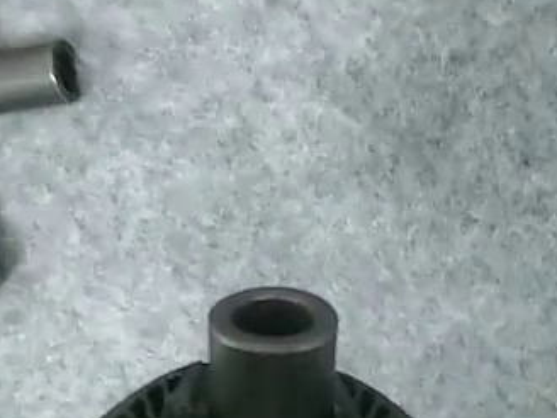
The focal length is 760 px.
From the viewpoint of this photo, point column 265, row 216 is 21.1 centimetres away.
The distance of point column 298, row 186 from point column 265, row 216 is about 1.2 centimetres.
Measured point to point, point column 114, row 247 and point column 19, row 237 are 3.0 centimetres apart.
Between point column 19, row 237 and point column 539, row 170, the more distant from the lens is point column 19, row 237.
